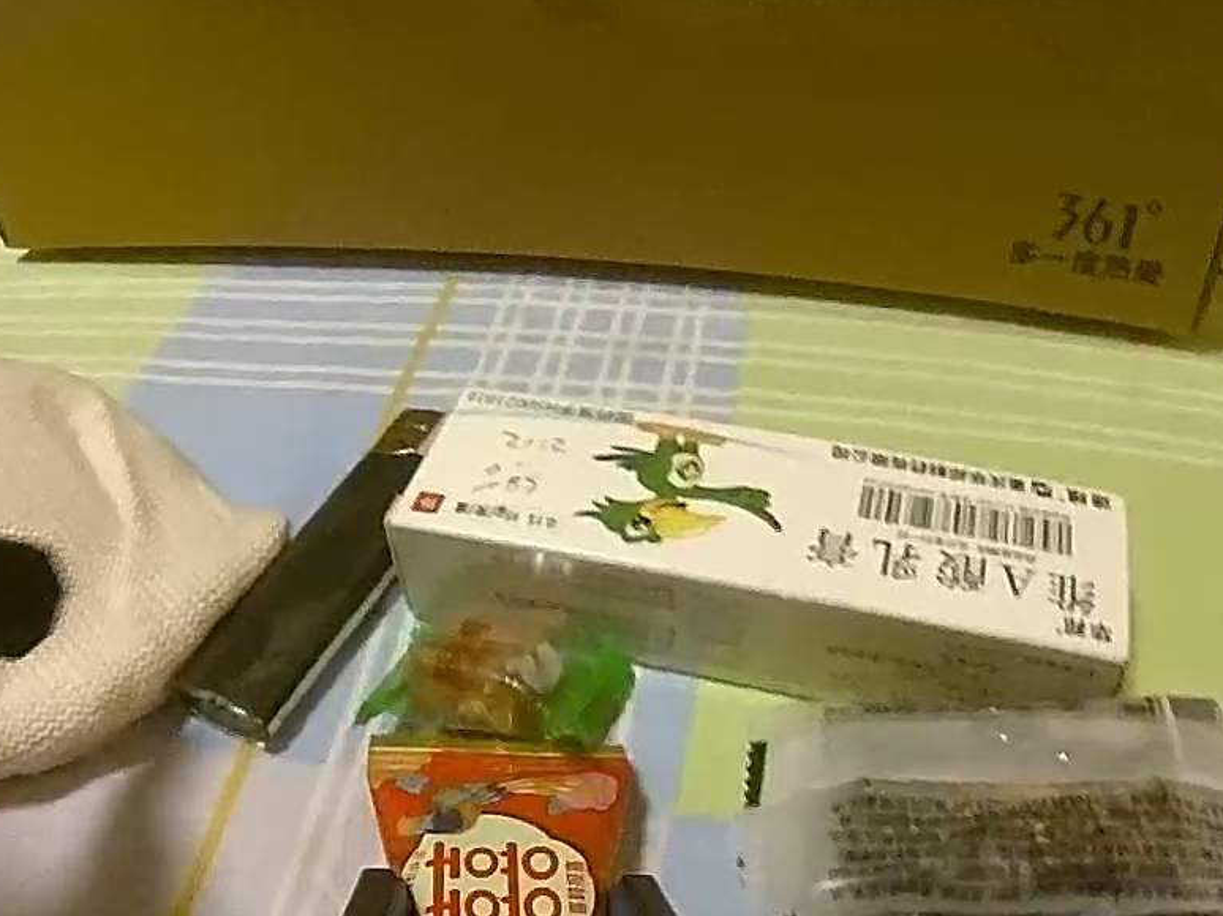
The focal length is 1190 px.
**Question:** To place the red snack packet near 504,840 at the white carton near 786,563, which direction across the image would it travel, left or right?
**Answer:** right

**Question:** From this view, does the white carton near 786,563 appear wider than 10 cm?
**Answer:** no

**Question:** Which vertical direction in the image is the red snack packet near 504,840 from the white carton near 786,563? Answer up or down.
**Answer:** down

